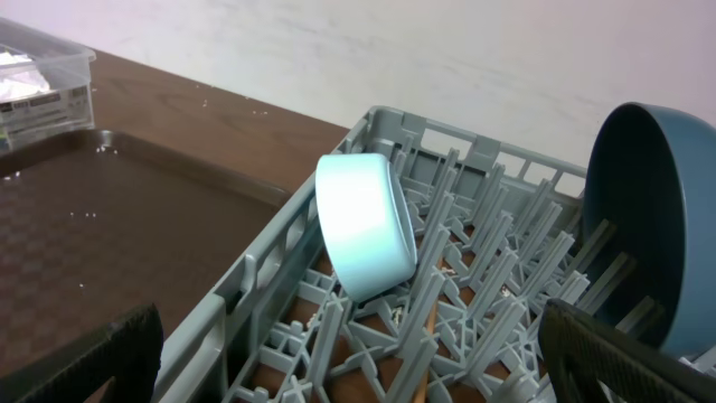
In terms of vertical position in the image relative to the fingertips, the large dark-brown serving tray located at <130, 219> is further up.
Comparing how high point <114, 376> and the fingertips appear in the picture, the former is lower.
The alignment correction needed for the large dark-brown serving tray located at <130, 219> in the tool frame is 21 centimetres left and 9 centimetres down.
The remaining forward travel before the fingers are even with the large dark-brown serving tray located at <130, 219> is 23 centimetres.
